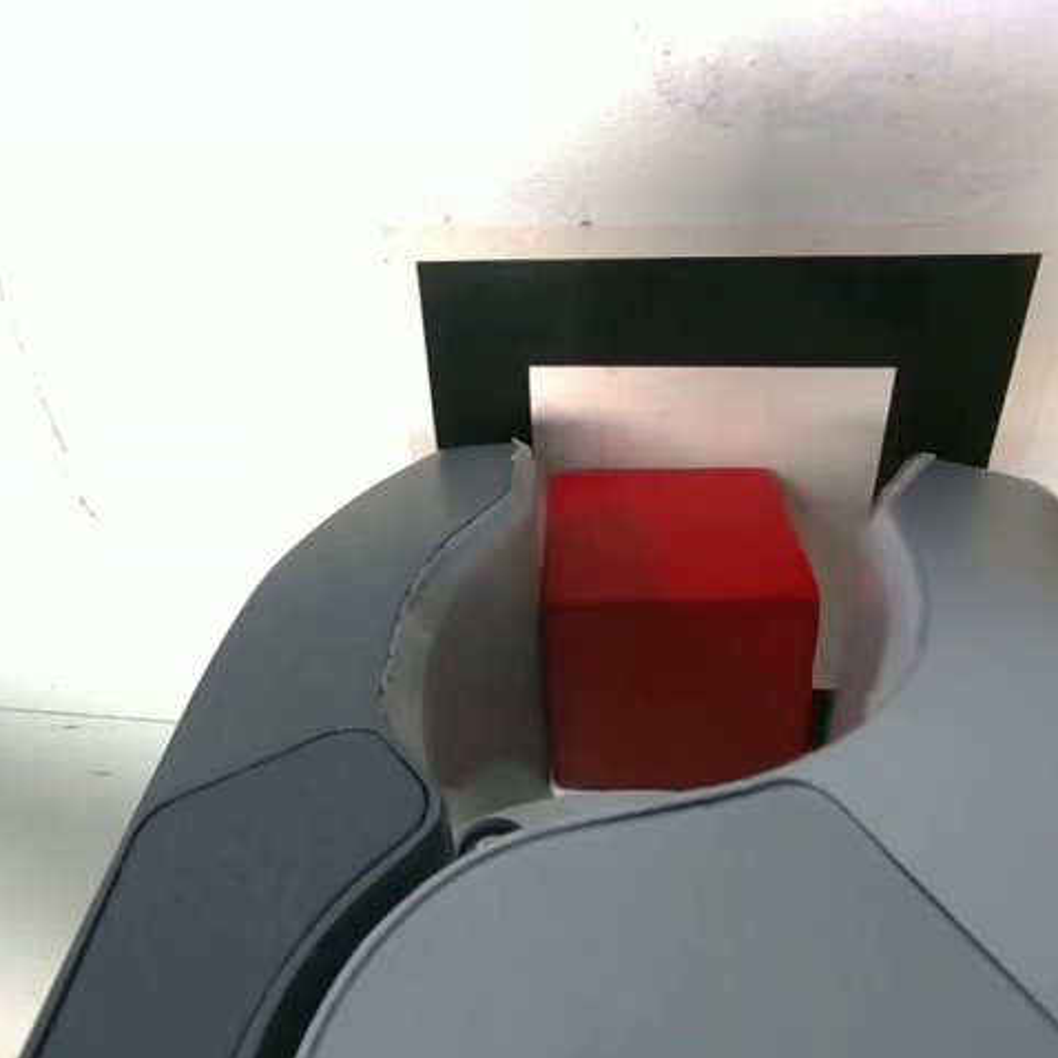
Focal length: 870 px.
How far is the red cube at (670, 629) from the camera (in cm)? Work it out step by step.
True span ≈ 3.9 cm
Edge pixels: (543, 629), (815, 629)
Apparent span = 815 − 543 = 272 px
Distance = focal length × true span ÷ apparent span = 870 × 3.9 ÷ 272 = 12.5 cm
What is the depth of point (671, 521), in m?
0.14
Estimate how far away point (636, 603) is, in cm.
12.3
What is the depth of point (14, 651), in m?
0.21
